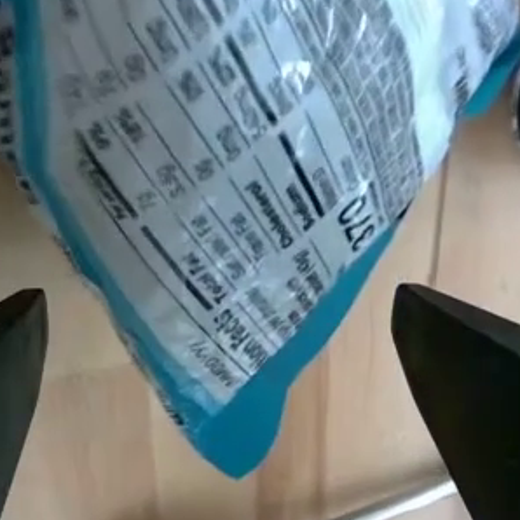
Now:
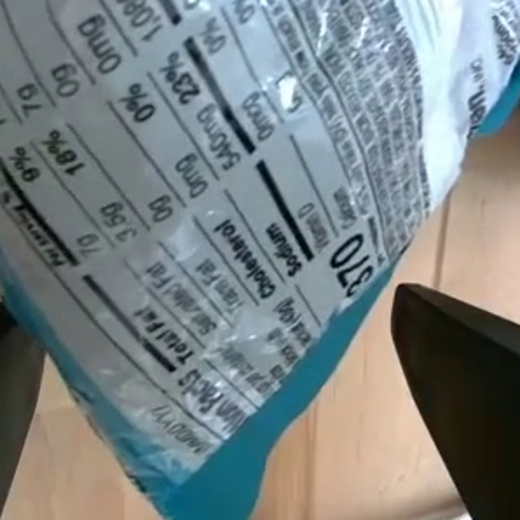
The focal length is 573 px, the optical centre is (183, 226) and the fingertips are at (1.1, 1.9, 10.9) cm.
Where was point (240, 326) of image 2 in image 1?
[264, 272]
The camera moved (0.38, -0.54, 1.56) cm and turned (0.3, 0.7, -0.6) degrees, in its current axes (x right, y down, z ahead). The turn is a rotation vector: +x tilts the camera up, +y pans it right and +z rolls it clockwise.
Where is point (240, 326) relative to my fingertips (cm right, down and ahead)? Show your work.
In image 1: (264, 272)
Lens distortion: small
Corrected for the turn = (264, 272) rotated by (-0.3, -0.7, 0.6) degrees = (256, 276)
Shift in y = 276 - 326 = -50 px
Pixels from centre = 276 - 226 = 50 px
Depth = (focal length * move down - pixels from centre * move ahead) / shift = (573 * (-0.54) - 50 * 1.56) / (-50) = (-309.42 - 78) / (-50) = -387.42 / (-50) = 7.7 cm
Right of the camera = (x - centre x) * depth / focal length = (240 - 183) * 7.7 / 573 = 0.8 cm
Down from the camera = (y - centre y) * depth / focal length = (326 - 226) * 7.7 / 573 = 1.3 cm
Offset = (right, down, depth) - fingertips = (0.8, 1.3, 7.7) - (1.1, 1.9, 10.9) = (-0.3, -0.6, -3.2) cm
Would the fingertips close on that exact spot? maybe
